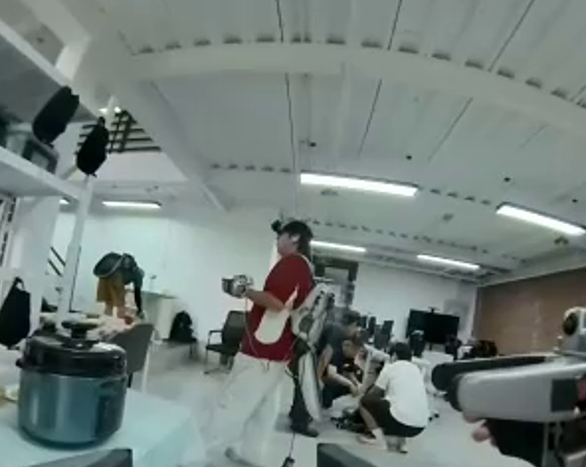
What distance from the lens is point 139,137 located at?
4.56m

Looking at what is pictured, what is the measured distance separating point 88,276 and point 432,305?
20.618 ft

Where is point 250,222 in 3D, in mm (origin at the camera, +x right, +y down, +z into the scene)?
(-722, -199, 5201)

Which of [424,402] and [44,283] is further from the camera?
[424,402]

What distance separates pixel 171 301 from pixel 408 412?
389.7cm

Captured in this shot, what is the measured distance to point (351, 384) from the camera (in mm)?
3098

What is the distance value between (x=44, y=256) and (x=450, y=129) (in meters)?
3.43

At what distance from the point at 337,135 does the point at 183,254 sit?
3.32 meters

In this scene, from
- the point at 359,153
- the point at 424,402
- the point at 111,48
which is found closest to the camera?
the point at 111,48

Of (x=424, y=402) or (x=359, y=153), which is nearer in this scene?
(x=424, y=402)

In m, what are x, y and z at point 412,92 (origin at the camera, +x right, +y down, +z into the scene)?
(1.003, -1.183, 2.482)

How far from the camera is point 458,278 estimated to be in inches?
214.70

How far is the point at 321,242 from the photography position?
5.31m

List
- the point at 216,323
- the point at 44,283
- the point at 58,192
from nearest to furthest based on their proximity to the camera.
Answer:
1. the point at 44,283
2. the point at 58,192
3. the point at 216,323

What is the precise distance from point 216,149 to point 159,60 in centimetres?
166.3

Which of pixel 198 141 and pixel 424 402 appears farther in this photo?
pixel 198 141

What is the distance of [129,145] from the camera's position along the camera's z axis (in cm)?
453.0

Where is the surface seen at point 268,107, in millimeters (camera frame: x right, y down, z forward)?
(-209, -1235, 2948)

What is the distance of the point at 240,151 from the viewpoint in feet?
12.51

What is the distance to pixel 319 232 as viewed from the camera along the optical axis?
17.734ft

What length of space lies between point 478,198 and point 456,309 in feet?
7.45

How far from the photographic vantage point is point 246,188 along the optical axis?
4.60 metres

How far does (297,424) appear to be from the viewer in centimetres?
239.8
